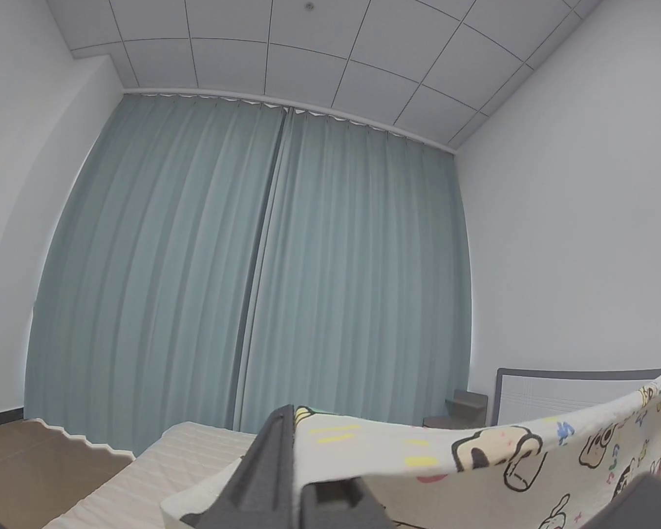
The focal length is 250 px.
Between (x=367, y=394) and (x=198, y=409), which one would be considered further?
(x=367, y=394)

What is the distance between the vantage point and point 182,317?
138.5 cm

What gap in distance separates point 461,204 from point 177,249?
96.20 inches

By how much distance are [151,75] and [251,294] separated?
7.130ft

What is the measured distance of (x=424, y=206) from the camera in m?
2.137

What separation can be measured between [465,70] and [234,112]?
189.5cm

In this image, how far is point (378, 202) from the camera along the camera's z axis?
6.595ft

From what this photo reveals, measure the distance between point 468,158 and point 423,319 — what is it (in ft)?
5.294

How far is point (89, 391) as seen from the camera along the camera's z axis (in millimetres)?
1068

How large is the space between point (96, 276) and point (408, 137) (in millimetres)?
2886

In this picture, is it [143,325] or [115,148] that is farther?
[115,148]

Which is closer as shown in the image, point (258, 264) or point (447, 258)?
point (258, 264)

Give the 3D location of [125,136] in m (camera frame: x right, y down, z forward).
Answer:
(-1.669, -1.119, 1.576)

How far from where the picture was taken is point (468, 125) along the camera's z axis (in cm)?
209.9

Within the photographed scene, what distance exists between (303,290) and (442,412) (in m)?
1.427

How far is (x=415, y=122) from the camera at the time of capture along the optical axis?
217.6 centimetres

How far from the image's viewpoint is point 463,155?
2314 millimetres

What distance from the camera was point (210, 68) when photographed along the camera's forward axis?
1.639 meters

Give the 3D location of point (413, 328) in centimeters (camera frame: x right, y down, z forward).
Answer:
(60.9, 45.8, 179.3)

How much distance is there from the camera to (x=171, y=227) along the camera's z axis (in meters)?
1.509

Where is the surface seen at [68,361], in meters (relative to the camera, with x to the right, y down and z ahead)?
(-1.721, 0.635, 1.057)
